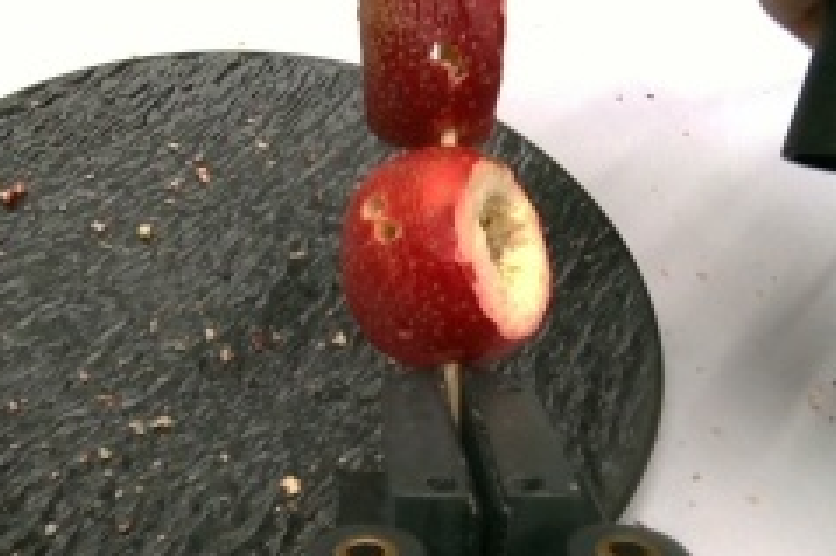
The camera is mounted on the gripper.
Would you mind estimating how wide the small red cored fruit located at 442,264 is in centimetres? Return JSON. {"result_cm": 2.4}
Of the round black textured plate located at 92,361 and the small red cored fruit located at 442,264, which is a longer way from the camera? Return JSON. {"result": "round black textured plate"}
